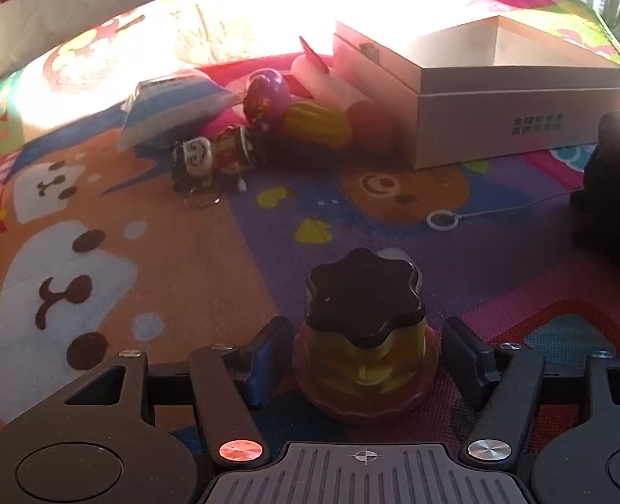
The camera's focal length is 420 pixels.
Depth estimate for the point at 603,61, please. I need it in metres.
0.262 metres
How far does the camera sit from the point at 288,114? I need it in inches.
11.1 inches
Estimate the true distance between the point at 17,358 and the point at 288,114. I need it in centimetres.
22.9 centimetres
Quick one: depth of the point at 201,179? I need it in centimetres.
25.8 centimetres
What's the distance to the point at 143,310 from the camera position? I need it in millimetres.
190 millimetres
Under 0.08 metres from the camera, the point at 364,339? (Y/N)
N
